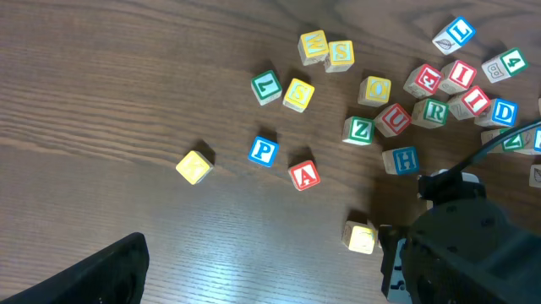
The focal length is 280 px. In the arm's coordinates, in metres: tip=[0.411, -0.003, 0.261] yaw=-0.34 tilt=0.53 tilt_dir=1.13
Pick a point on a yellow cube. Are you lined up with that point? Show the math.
Yellow cube: at (297, 97)
Going straight down, the gripper lands at: (259, 192)
Offset right in the picture ≈ 0.046 m
Offset up in the picture ≈ 0.119 m
Picture right, in the arm's axes = (cos(yaw), sin(yaw)) = (cos(-0.34), sin(-0.34)) = (0.943, -0.333)
Picture up, in the arm's axes = (-sin(yaw), cos(yaw)) = (0.333, 0.943)
Move = offset right × picture right + offset up × picture up = 0.046 × (0.943, -0.333) + 0.119 × (0.333, 0.943) = (0.083, 0.097) m
Goal = tip + move = (0.411, -0.003) + (0.083, 0.097) = (0.494, 0.094) m
Length of the move = √(0.083² + 0.097²) = 0.128 m
Lined up (within 0.02 m)? 0.128 ≥ 0.02, so no
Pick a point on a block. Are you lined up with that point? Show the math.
Block: at (194, 167)
Going straight down, the gripper lands at: (259, 192)
Offset right in the picture ≈ -0.078 m
Offset up in the picture ≈ 0.032 m
Picture right, in the arm's axes = (cos(yaw), sin(yaw)) = (cos(-0.34), sin(-0.34)) = (0.943, -0.333)
Picture up, in the arm's axes = (-sin(yaw), cos(yaw)) = (0.333, 0.943)
Move = offset right × picture right + offset up × picture up = -0.078 × (0.943, -0.333) + 0.032 × (0.333, 0.943) = (-0.063, 0.056) m
Goal = tip + move = (0.411, -0.003) + (-0.063, 0.056) = (0.348, 0.053) m
Length of the move = √((-0.063)² + 0.056²) = 0.084 m
Lined up (within 0.02 m)? 0.084 ≥ 0.02, so no
